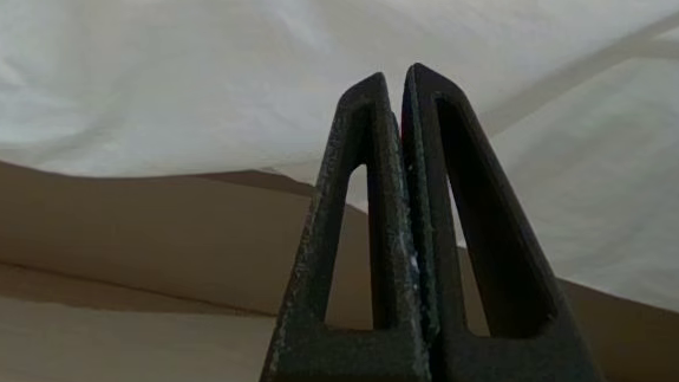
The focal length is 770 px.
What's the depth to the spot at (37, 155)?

Depth: 52.4 cm.

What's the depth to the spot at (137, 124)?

Depth: 51.8 cm.

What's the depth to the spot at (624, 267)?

Depth: 56.3 cm.

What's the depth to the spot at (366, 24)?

Depth: 47.5 cm.

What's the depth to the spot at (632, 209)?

Depth: 52.3 cm.

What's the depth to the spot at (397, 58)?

Depth: 47.2 cm.

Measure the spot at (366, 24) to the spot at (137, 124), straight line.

Roughly 16.9 cm in a straight line.

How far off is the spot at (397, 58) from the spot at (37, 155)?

The distance is about 25.4 cm.

